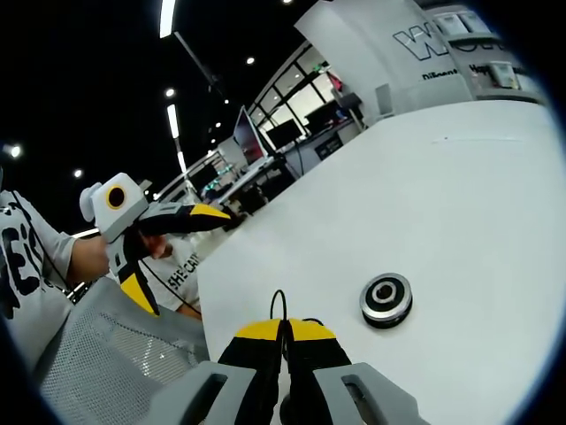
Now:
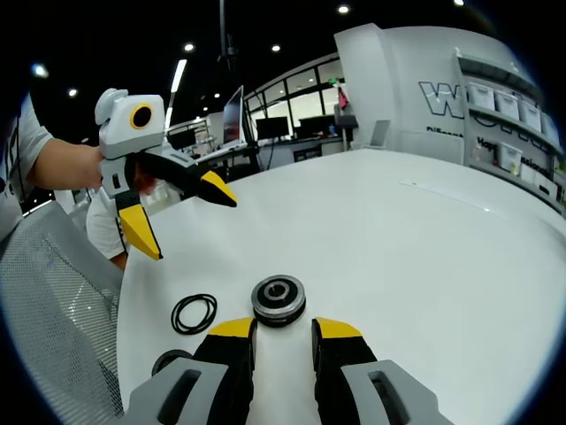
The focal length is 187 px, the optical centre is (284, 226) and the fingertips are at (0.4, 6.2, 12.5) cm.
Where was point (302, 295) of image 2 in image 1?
[409, 291]
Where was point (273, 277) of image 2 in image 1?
[376, 278]
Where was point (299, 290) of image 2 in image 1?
[405, 287]
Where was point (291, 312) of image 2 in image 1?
[403, 310]
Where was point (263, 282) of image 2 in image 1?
[368, 285]
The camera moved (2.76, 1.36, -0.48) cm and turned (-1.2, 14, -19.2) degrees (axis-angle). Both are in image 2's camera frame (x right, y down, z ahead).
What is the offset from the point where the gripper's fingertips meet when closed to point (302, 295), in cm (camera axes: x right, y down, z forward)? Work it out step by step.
Match in image 1: (409, 291)
Lens distortion: too large to triangulate
Depth ≈ 13.3 cm
Right of the camera ≈ 1.4 cm
Down from the camera ≈ 5.1 cm
Offset = (right, down, depth) - fingertips = (1.4, 5.1, 13.3) - (0.4, 6.2, 12.5) = (1.0, -1.1, 0.8) cm
Between the fingers? maybe
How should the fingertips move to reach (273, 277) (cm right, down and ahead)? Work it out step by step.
Match in image 1: (376, 278)
Lens distortion: too large to triangulate
Depth ≈ 15.3 cm
Right of the camera = (x - centre x) * depth / focal length = (273 - 284) * 15.3 / 187 = -0.9 cm
Down from the camera = (y - centre y) * depth / focal length = (277 - 226) * 15.3 / 187 = 4.2 cm
Offset = (right, down, depth) - fingertips = (-0.9, 4.2, 15.3) - (0.4, 6.2, 12.5) = (-1.3, -2.0, 2.8) cm
Between the fingers? no
